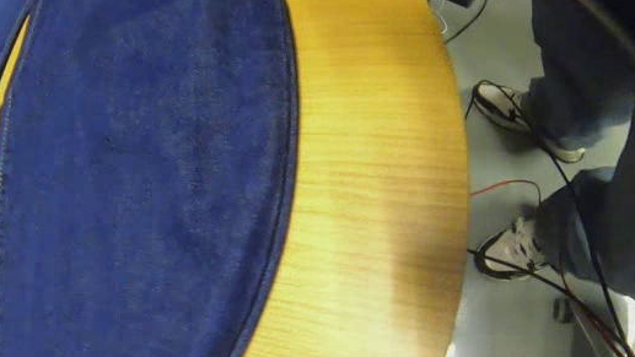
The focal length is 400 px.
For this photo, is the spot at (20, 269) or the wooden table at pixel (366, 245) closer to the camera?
The wooden table at pixel (366, 245)
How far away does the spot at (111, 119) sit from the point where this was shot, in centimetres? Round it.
16 centimetres
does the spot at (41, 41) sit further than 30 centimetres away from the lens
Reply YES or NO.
NO
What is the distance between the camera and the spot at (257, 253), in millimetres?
112 millimetres
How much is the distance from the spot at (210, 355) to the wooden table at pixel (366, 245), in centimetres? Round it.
6 centimetres
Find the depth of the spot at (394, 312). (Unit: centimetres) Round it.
10 centimetres
